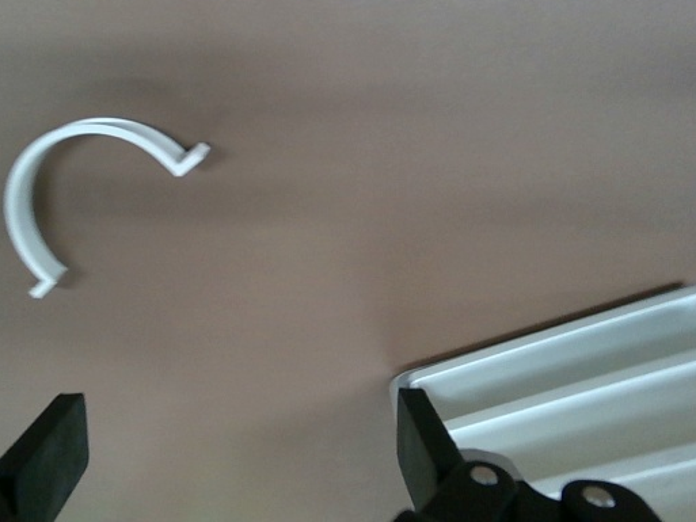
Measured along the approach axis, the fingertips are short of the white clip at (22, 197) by 26.0 cm.
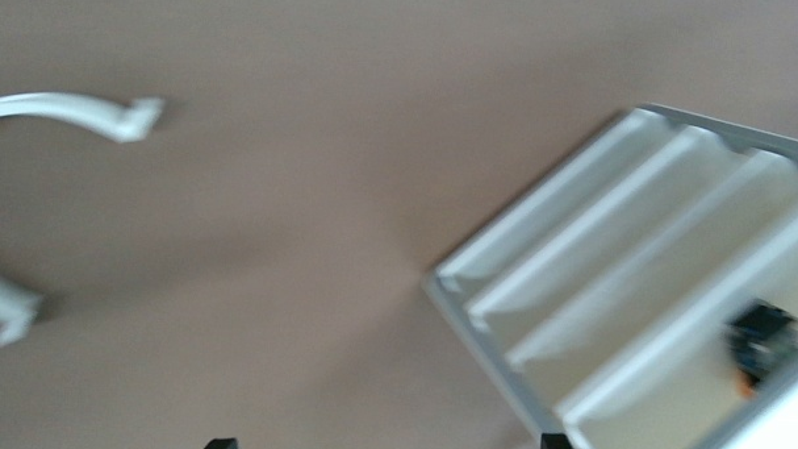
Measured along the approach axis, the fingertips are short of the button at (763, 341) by 14.5 cm.
